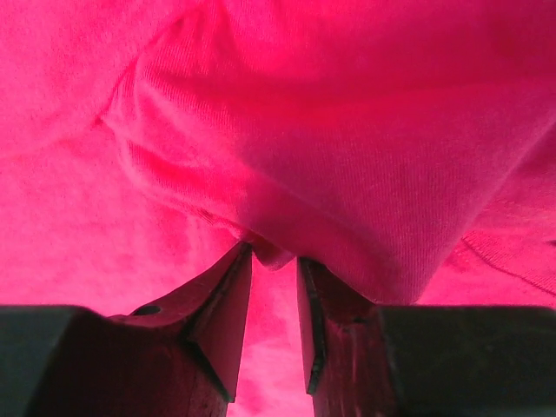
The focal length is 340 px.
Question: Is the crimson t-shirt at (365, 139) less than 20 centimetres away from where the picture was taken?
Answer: yes

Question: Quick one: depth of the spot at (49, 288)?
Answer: 18.7 centimetres

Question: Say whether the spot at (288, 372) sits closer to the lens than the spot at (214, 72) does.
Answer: no

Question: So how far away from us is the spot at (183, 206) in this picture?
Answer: 13.1 centimetres

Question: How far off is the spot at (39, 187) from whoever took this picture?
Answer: 14.4 centimetres

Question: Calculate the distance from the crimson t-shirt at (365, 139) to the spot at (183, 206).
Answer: 7.2 centimetres

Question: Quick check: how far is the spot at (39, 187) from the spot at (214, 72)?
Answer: 9.9 centimetres

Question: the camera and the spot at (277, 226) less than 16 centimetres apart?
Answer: yes

